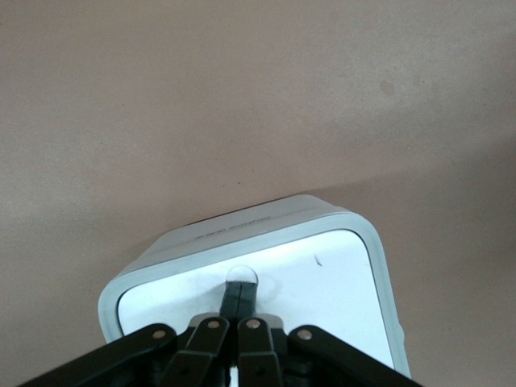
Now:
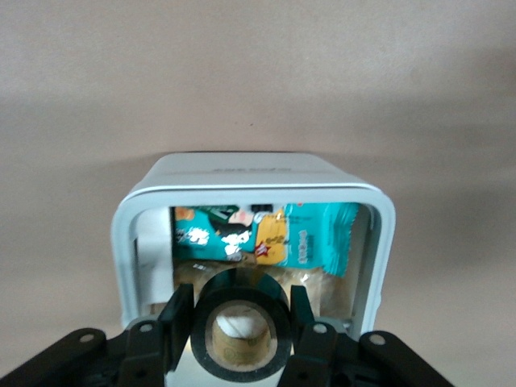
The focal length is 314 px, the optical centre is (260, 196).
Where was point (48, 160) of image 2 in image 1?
[67, 267]
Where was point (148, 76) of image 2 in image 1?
[134, 168]
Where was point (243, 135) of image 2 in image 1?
[233, 194]
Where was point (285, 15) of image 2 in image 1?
[239, 78]
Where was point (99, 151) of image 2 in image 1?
[108, 247]
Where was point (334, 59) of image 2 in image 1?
[298, 99]
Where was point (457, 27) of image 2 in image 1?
[410, 31]
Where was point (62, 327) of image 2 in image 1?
out of view
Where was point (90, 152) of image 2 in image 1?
[101, 250]
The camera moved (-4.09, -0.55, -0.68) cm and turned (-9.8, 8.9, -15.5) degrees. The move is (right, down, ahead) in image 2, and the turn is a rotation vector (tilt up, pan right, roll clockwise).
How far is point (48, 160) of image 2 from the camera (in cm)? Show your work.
In image 1: (67, 267)
Lens distortion: small
Corrected for the turn = (67, 267) rotated by (9.8, -8.9, 15.5) degrees = (-11, 151)
Disparity in x = -11 − 48 = -59 px
Pixels from centre = -11 − 260 = -271 px
Depth = (focal length × move right − pixels from centre × move ahead) / disparity = (314 × (-4.09) − (-271) × (-0.68)) / (-59) = (-1284.26 − 184.28) / (-59) = -1468.54 / (-59) = 24.9 cm
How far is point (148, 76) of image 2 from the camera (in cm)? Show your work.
In image 1: (134, 168)
Lens distortion: small
Corrected for the turn = (134, 168) rotated by (9.8, -8.9, 15.5) degrees = (88, 64)
Disparity in x = 88 − 148 = -60 px
Pixels from centre = 88 − 260 = -172 px
Depth = (focal length × move right − pixels from centre × move ahead) / disparity = (314 × (-4.09) − (-172) × (-0.68)) / (-60) = (-1284.26 − 116.96) / (-60) = -1401.22 / (-60) = 23.4 cm
